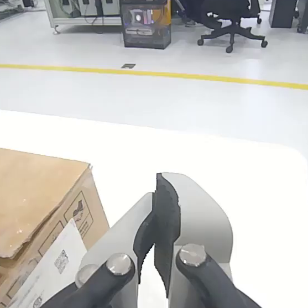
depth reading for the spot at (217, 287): 0.07 m
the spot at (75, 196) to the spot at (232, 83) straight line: 2.13 m
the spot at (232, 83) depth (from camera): 2.18 m
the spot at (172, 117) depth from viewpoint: 1.83 m
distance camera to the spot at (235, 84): 2.16 m
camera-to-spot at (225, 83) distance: 2.19 m
